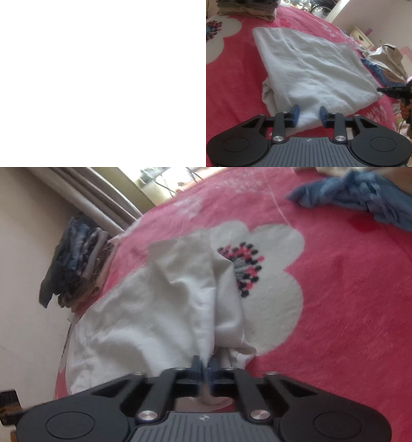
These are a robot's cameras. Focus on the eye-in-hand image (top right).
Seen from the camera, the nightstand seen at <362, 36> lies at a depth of 137.9 cm.
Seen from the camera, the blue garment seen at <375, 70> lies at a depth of 57.5 cm.
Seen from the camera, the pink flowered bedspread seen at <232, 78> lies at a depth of 13.9 cm.
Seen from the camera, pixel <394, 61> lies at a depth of 56.7 cm.
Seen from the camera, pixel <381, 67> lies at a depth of 57.0 cm.
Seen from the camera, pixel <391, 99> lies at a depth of 55.5 cm.
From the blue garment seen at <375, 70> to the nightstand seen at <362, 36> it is 112.1 cm.
